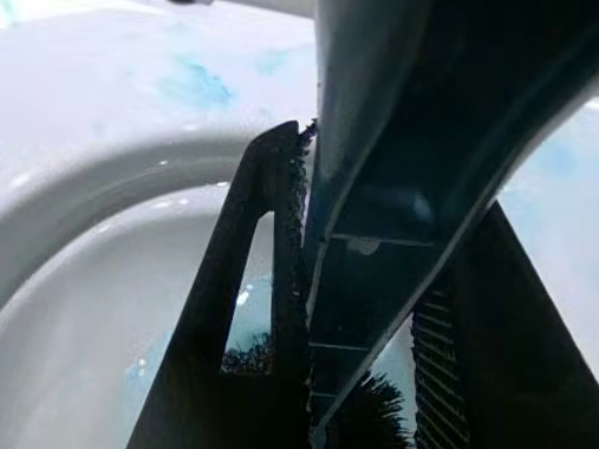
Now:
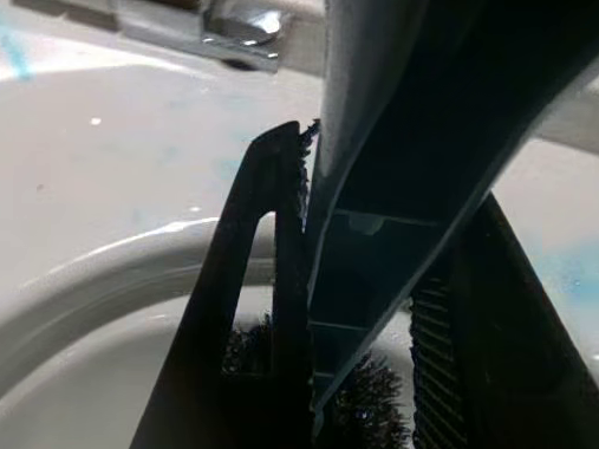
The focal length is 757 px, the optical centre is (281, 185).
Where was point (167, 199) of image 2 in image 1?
[125, 111]
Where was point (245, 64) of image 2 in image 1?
out of view
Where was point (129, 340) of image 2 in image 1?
[120, 230]
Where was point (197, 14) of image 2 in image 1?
out of view
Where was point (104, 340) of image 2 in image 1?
[99, 230]
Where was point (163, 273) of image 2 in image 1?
[132, 173]
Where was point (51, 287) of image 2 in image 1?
[40, 186]
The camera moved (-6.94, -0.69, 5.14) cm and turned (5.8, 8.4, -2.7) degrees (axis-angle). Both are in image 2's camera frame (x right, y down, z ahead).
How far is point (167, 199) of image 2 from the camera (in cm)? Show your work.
Same point in image 1: (125, 111)
Lens distortion: small
Corrected for the turn = (125, 111) rotated by (-5.8, -8.4, 2.7) degrees = (8, 176)
Shift in x = 8 - 167 = -159 px
Pixels from centre = 8 - 281 = -273 px
Depth = (focal length · move right - pixels from centre · move ahead) / shift = (757 · (-6.94) - (-273) · 5.14) / (-159) = (-5253.58 - (-1403.22)) / (-159) = -3850.36 / (-159) = 24.2 cm
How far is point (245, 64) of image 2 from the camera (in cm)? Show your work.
Same point in image 1: out of view, so can't triangulate
Depth by eye ≈ 25.8 cm
